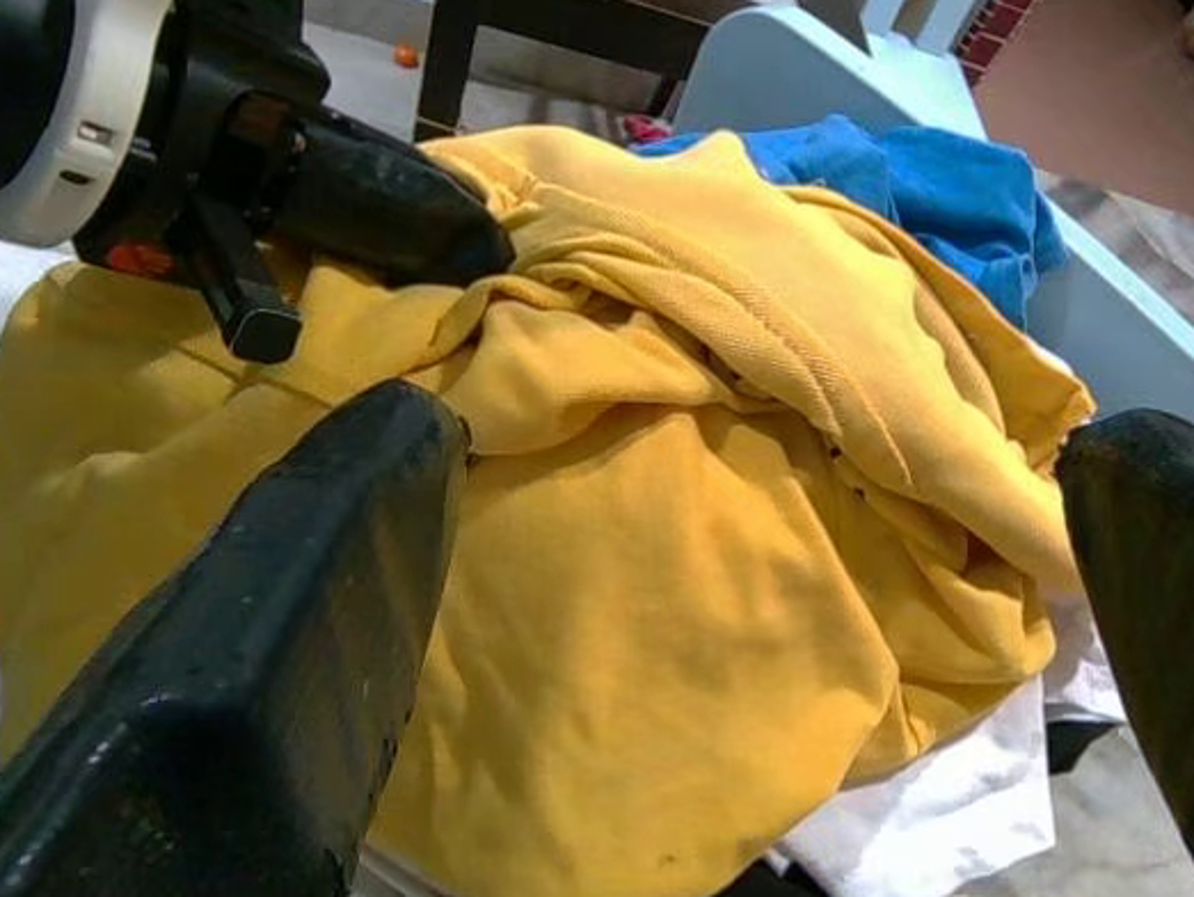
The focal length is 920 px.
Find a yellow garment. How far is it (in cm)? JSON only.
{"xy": [760, 513], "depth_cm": 21.9}
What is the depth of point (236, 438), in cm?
20.7
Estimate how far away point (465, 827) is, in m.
0.21
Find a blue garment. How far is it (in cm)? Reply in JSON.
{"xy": [959, 193], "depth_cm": 39.7}
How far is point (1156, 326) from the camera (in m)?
0.41
